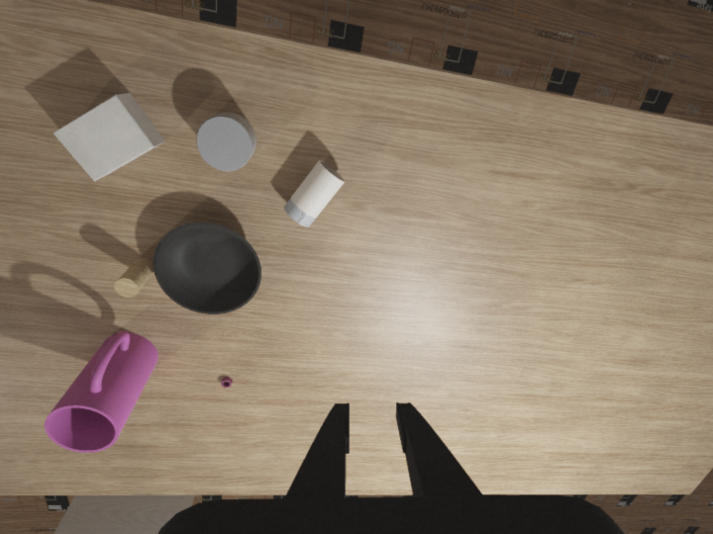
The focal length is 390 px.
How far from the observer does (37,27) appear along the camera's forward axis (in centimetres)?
32.3

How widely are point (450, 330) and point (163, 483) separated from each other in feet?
1.614

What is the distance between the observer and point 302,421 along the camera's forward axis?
564 mm

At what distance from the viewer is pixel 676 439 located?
0.687 m

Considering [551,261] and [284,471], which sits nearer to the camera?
[551,261]

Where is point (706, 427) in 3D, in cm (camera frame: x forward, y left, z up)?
(68.1, -61.8, -28.4)

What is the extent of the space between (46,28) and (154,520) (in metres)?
1.549

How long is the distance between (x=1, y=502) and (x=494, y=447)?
2188 millimetres

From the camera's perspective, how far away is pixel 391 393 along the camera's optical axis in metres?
0.558

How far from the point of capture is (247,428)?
0.558 m

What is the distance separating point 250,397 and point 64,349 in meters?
0.230

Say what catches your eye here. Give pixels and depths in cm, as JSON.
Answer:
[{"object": "bowl", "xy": [207, 268], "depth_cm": 43.4}, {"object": "box", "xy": [109, 135], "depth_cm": 33.7}, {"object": "battery", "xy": [314, 194], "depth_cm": 38.0}, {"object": "cylinder", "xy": [226, 141], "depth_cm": 34.8}, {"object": "nut", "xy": [226, 384], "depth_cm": 51.4}, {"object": "mug", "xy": [103, 395], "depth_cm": 38.3}]

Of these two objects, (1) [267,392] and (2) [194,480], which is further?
(2) [194,480]

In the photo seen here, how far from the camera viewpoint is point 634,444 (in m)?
0.679

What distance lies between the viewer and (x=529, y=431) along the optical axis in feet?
2.072

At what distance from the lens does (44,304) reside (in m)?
0.436

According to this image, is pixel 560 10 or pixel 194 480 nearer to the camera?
pixel 194 480

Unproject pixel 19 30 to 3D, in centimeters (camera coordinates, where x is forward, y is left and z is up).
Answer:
(32.3, 28.2, 19.9)
